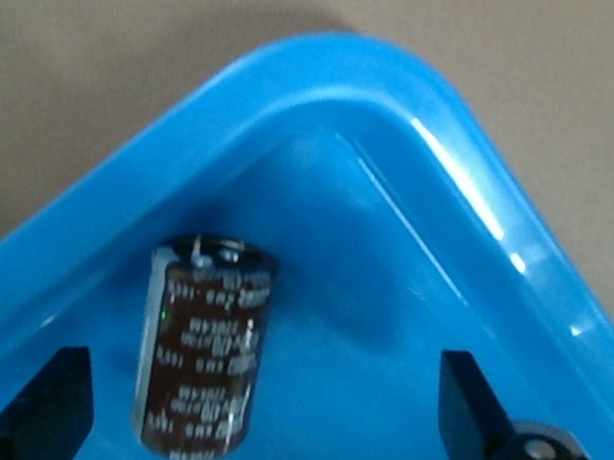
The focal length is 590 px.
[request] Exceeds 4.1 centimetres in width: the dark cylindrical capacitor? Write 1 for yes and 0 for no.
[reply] 0
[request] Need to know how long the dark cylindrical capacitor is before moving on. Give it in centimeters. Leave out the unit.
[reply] 5.1
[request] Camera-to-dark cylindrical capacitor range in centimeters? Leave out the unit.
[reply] 12.7
